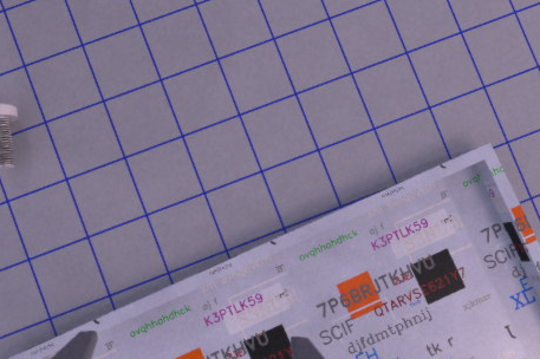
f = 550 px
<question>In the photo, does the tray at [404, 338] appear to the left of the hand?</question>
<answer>no</answer>
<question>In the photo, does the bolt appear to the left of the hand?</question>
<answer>yes</answer>
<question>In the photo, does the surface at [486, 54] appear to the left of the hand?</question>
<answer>no</answer>
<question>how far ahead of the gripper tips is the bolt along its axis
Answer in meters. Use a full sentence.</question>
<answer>The remaining forward travel before the fingers are even with the bolt is 0.108m.</answer>
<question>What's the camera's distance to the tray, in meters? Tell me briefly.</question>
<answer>The distance between the lens and the tray is 0.263m.</answer>
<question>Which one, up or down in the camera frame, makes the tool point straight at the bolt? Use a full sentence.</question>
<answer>In the wrist camera frame, the gripper points at the bolt by going up.</answer>
